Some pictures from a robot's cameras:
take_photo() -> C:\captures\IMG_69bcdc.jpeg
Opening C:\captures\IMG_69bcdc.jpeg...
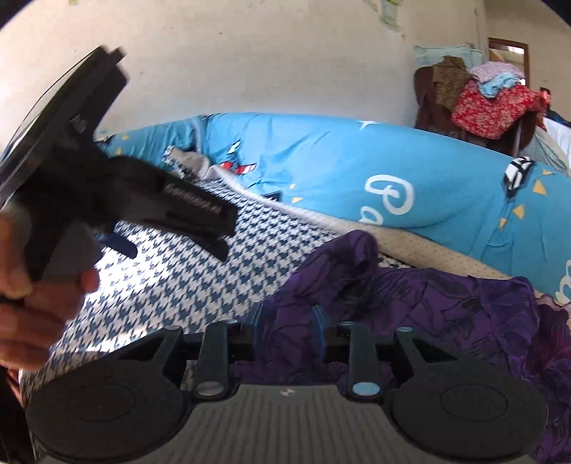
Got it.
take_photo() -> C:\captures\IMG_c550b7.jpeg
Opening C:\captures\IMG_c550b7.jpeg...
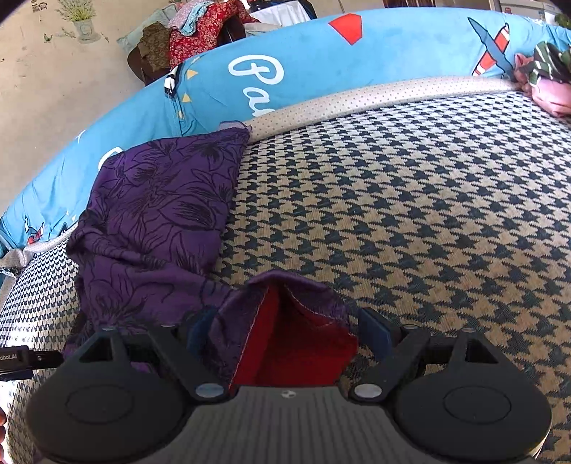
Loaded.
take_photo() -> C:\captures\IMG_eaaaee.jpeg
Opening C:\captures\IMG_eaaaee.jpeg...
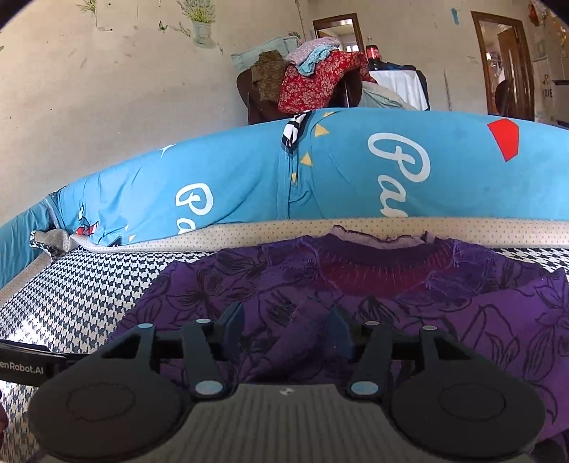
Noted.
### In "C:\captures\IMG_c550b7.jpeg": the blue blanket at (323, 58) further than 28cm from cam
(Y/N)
Y

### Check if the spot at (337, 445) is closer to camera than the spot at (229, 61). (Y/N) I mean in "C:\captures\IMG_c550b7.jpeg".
Y

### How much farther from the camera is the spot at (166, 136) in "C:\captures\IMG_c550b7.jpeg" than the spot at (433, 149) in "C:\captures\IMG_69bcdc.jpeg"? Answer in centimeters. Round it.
10cm

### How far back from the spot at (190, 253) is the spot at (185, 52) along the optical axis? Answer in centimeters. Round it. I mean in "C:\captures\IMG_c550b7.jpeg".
87cm

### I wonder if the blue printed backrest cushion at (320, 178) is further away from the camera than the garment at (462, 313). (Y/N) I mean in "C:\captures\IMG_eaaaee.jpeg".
Y

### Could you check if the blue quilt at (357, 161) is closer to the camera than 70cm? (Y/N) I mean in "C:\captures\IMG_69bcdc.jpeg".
Y

